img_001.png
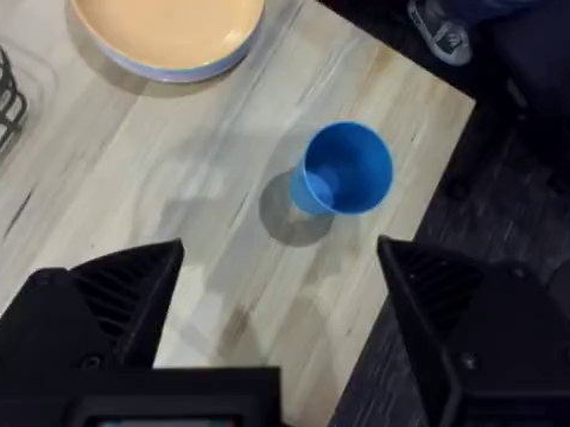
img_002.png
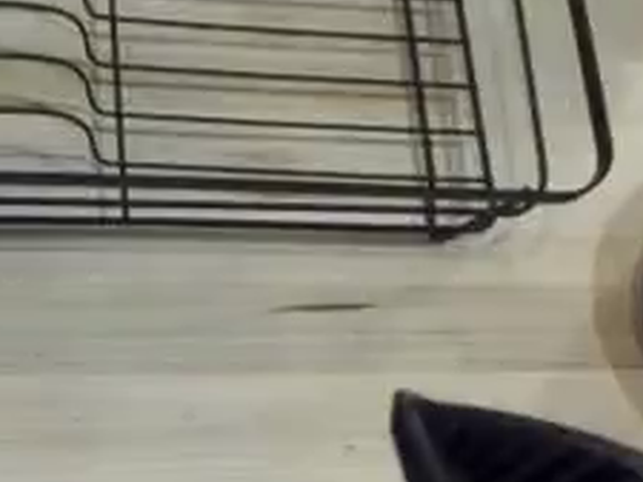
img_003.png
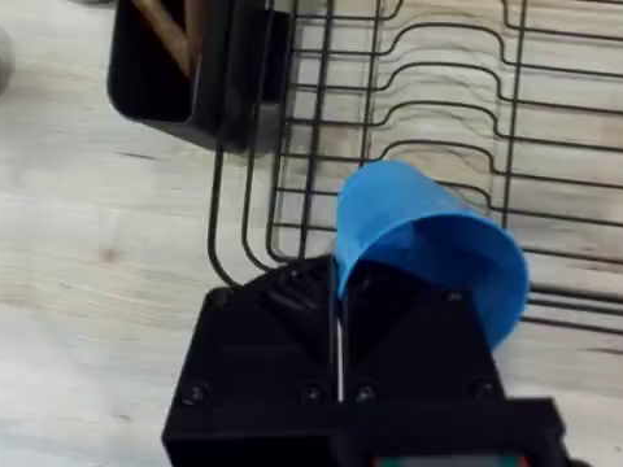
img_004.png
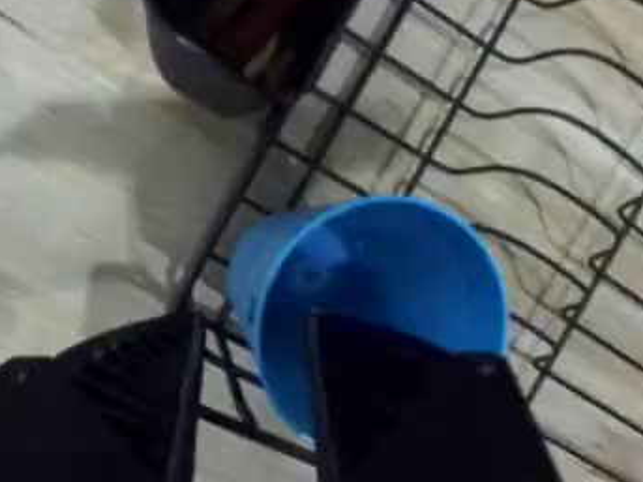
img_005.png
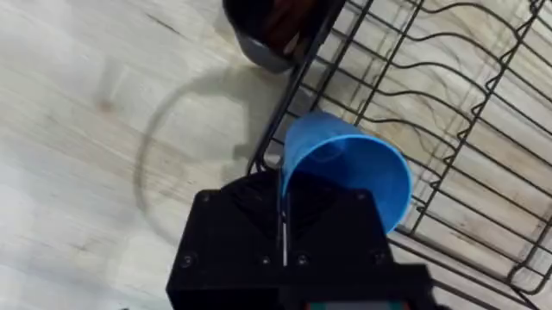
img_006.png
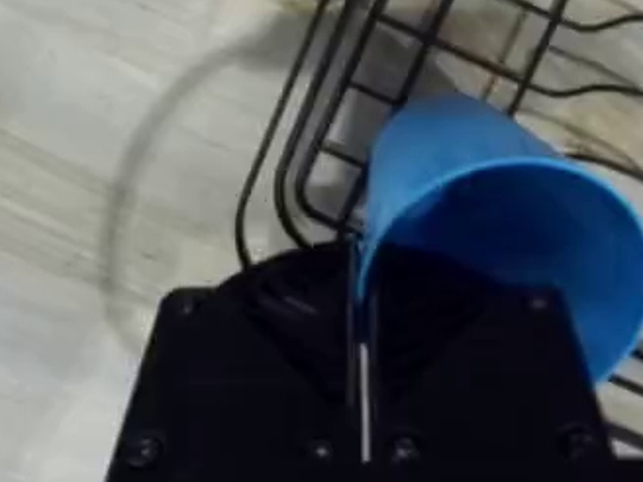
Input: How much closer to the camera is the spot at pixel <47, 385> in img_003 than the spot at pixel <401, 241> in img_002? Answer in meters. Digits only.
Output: 0.154
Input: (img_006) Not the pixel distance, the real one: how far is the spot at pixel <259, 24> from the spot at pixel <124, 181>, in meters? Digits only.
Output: 0.084
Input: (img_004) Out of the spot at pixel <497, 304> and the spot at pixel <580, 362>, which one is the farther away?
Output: spot at pixel <580, 362>
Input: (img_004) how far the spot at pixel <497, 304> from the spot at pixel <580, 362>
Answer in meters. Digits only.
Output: 0.189
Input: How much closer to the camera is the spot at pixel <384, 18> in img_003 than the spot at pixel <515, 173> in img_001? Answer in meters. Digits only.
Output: 1.215
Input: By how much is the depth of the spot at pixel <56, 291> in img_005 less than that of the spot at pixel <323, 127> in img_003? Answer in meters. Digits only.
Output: 0.092
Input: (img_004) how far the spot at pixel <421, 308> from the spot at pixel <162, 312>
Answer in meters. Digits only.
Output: 0.117
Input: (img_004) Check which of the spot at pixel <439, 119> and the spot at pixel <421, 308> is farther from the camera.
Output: spot at pixel <439, 119>
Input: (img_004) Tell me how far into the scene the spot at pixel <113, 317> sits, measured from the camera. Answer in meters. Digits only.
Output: 0.289
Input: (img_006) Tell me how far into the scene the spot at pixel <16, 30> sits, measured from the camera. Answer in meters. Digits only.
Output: 0.279
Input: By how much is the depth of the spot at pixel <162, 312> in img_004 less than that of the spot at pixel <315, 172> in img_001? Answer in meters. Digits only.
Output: 0.153
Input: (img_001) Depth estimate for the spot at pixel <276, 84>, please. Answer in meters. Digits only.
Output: 0.450
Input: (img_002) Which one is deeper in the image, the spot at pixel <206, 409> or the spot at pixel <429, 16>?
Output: spot at pixel <429, 16>
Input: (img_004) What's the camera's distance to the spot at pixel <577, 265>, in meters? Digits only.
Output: 0.364
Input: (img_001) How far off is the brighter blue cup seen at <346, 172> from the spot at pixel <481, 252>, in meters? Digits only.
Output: 1.273
